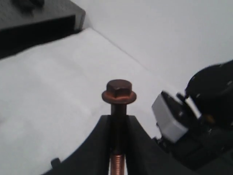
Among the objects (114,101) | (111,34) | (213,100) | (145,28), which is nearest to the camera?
(114,101)

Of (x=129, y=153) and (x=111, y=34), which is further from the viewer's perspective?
(x=111, y=34)

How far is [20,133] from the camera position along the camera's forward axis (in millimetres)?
335

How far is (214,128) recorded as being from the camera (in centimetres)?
15.9

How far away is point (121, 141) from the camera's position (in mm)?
105

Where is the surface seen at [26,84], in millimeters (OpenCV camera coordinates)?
(-200, 10, 402)

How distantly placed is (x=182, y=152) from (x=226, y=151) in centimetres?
3.9

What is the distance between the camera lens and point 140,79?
559 mm

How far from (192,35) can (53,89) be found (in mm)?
386

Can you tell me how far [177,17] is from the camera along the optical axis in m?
0.488

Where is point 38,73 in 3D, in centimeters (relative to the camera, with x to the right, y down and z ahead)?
(-18.6, -1.4, 43.1)

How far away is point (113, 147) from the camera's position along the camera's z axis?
10.6 centimetres

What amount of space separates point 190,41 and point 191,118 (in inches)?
14.56

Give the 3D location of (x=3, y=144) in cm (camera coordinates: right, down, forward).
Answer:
(-19.6, 11.3, 31.4)

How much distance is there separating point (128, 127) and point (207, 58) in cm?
47.3

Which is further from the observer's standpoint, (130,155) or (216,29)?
(216,29)

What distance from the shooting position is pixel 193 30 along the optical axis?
483 millimetres

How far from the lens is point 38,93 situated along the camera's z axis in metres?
0.398

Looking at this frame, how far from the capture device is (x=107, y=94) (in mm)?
100

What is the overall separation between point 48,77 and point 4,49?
0.123m

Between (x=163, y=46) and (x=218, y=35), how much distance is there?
0.150 metres

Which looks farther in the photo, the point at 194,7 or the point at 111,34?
the point at 111,34

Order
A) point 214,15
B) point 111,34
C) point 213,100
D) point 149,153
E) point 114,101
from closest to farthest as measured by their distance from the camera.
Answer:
point 149,153 < point 114,101 < point 213,100 < point 214,15 < point 111,34
